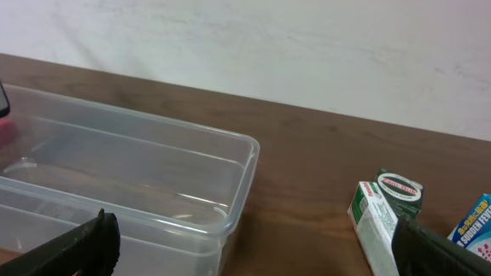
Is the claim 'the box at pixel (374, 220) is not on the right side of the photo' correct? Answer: No.
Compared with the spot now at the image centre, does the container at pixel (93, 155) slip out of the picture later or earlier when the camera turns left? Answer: Later.
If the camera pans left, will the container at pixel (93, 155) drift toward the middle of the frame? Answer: Yes.
